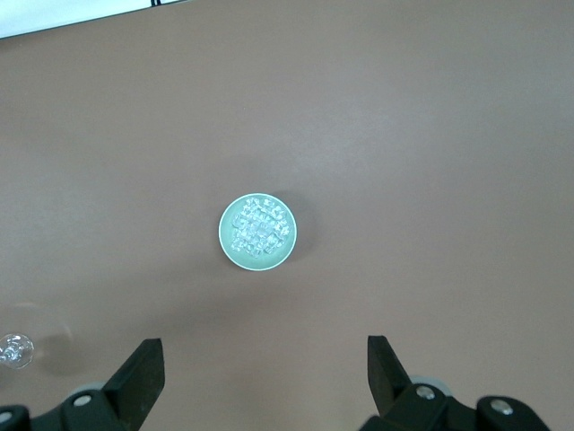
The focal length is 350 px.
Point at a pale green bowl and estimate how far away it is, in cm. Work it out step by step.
Pixel: (265, 262)
Edge pixels: (219, 232), (296, 232)
Size in pixels = 296 − 219 = 77 px
Physical size ≈ 13.5 cm
Distance from the camera = focal length × physical size / size in pixels = 350 × 13.5 / 77 = 61.4 cm
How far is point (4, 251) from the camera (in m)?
0.66
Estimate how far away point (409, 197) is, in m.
0.65
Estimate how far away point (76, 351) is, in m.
0.67
